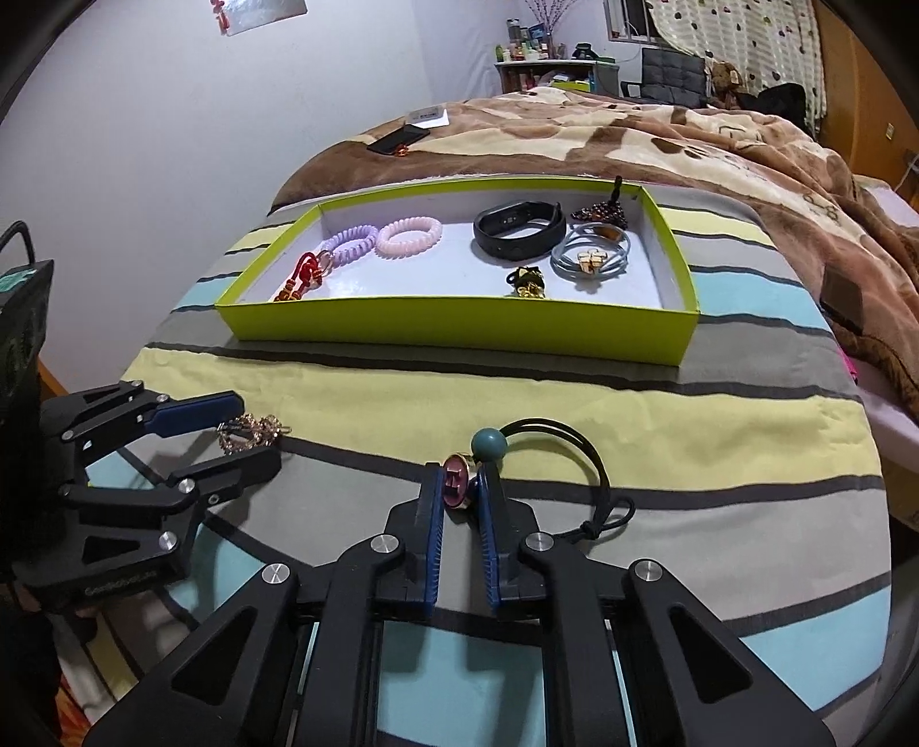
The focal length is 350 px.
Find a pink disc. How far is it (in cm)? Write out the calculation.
Pixel: (456, 489)
Endpoints: (455, 507), (456, 454)
Span in the image = √((456 − 455)² + (507 − 454)²) = 53 px
Real span ≈ 1.9 cm
Distance from the camera = focal length × real span / span in the image = 350 × 1.9 / 53 = 12.5 cm
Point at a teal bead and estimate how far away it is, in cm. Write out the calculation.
Pixel: (489, 444)
Endpoints: (471, 445), (507, 445)
Span in the image = 507 − 471 = 36 px
Real span ≈ 1.3 cm
Distance from the camera = focal length × real span / span in the image = 350 × 1.3 / 36 = 12.6 cm
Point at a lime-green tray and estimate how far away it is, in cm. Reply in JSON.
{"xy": [459, 333], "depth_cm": 16.1}
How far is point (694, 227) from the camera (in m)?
0.214
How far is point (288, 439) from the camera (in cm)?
15.4
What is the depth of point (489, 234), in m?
0.228
